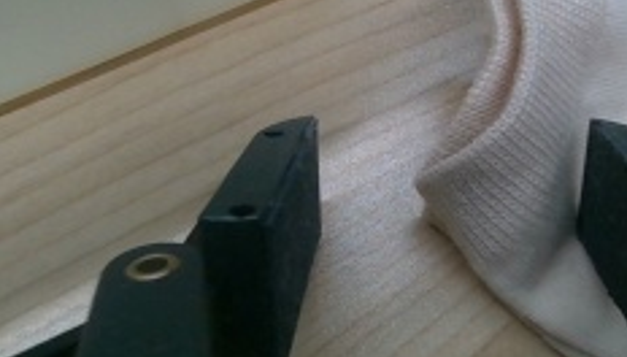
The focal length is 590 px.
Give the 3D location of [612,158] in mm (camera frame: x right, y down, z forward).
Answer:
(43, -3, 79)

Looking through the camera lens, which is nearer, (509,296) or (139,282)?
(139,282)

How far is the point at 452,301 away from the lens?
0.340ft

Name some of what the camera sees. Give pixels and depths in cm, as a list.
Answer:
- ribbed cuff (525, 79): 7.9 cm

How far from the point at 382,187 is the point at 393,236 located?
1.0 centimetres

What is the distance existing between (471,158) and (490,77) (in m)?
0.013

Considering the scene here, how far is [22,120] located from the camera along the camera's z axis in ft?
0.418

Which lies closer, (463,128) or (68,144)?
(463,128)

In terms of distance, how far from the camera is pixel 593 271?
87 millimetres

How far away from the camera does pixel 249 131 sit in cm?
12.3

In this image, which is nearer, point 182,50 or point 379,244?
point 379,244

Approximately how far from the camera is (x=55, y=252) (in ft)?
0.374

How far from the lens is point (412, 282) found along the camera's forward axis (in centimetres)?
10.6

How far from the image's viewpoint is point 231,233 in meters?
0.071

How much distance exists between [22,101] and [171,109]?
0.031 m

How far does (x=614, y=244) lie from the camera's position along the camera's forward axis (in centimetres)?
7.9

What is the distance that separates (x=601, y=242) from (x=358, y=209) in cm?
4.5

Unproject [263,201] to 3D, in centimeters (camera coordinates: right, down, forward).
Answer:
(-0.6, 0.3, 7.3)
